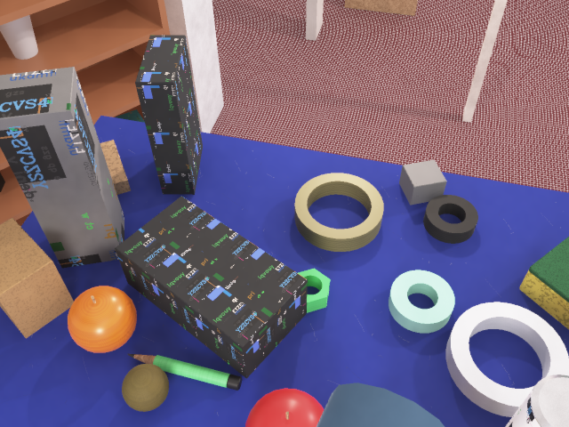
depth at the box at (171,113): 63.1 cm
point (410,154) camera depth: 194.6 cm
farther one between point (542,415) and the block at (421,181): The block at (421,181)
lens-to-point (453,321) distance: 60.6 cm
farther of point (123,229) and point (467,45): Point (467,45)
